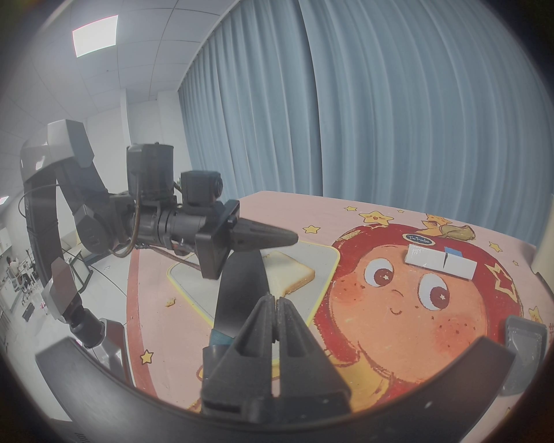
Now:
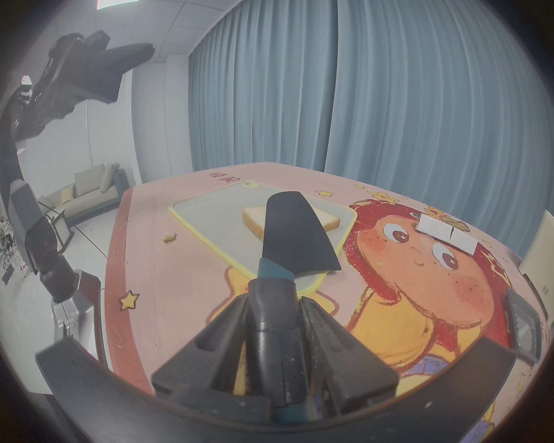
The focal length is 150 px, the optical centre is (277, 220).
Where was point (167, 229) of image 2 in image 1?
[167, 294]
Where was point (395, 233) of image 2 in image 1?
[377, 273]
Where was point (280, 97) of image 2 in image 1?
[267, 119]
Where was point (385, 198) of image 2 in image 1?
[378, 219]
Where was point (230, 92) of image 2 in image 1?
[221, 122]
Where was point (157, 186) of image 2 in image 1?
hidden
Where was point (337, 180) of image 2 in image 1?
[328, 206]
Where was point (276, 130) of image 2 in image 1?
[271, 152]
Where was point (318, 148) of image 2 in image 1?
[313, 164]
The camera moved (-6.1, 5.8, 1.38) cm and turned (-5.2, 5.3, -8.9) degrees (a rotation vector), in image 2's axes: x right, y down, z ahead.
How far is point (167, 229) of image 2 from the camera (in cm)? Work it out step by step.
Match in image 1: (167, 294)
Lens distortion: too large to triangulate
Depth by eye ≈ 17.0 cm
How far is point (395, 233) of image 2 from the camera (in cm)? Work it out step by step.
Match in image 1: (377, 273)
Lens distortion: too large to triangulate
Depth by eye ≈ 18.4 cm
